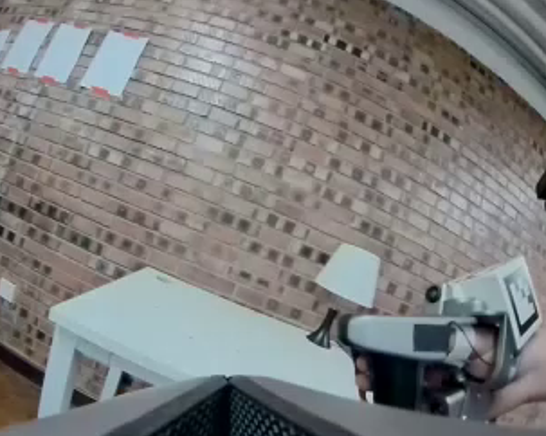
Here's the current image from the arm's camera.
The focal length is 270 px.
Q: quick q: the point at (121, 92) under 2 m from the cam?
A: yes
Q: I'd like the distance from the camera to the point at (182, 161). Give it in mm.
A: approximately 1006 mm
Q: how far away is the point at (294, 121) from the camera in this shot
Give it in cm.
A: approximately 108.9 cm
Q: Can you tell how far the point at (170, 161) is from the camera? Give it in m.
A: approximately 0.998 m
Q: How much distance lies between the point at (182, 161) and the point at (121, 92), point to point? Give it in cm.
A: approximately 41.7 cm
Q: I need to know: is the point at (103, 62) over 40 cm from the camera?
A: yes
